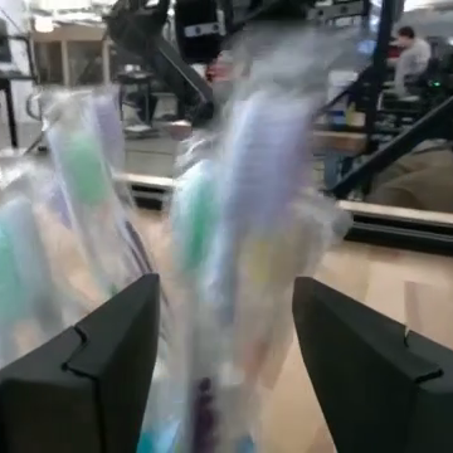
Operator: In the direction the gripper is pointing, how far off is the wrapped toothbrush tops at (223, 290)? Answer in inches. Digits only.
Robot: 0.4
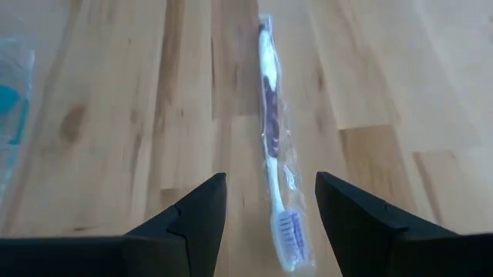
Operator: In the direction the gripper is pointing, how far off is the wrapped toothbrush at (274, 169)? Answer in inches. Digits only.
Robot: 2.1
